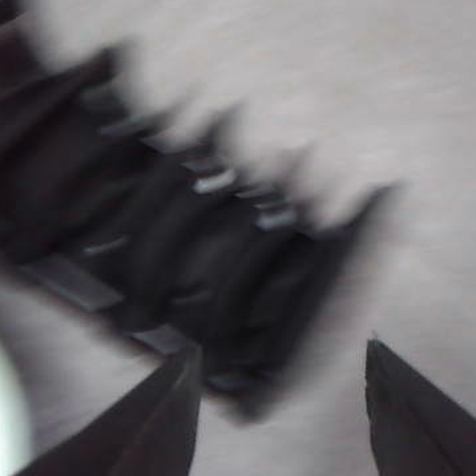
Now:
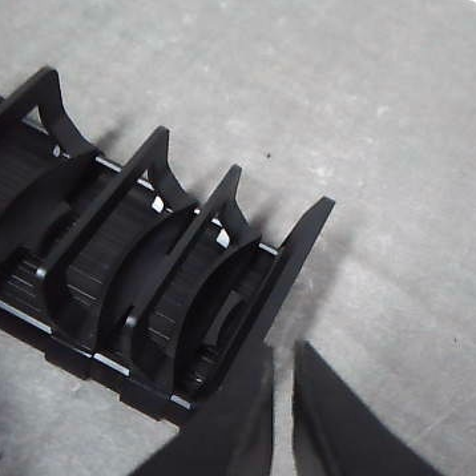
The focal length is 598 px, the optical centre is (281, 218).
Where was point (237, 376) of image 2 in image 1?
on the gripper
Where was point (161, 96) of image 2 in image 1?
[213, 76]
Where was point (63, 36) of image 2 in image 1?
[118, 14]
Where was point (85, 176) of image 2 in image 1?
[137, 155]
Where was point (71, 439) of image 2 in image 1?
hidden
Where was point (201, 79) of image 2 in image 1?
[253, 60]
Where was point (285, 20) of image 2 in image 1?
[340, 1]
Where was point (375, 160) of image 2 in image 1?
[427, 148]
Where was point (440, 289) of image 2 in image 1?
out of view
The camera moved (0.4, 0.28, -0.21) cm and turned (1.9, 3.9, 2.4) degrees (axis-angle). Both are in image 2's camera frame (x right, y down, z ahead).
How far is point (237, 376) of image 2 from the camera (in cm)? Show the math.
In image 1: it moves with the camera, so can't triangulate
Estimated depth ~ 10.4 cm
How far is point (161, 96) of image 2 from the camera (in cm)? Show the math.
In image 1: (213, 76)
Lens distortion: small
Corrected for the turn = (213, 76) rotated by (-1.9, -3.9, -2.4) degrees = (167, 99)
Shift in x = 167 - 161 = 6 px, too small to triangulate
Estimated depth ~ 42.0 cm
